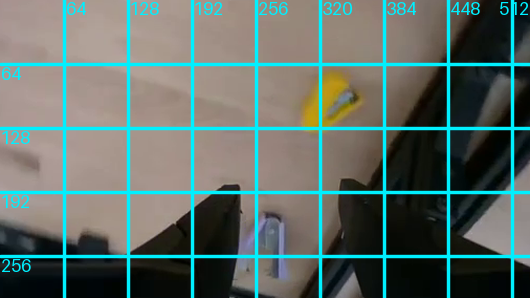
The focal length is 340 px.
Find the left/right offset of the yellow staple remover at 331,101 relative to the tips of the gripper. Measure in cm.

I'd say 3.7 cm to the right.

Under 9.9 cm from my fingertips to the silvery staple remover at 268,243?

no

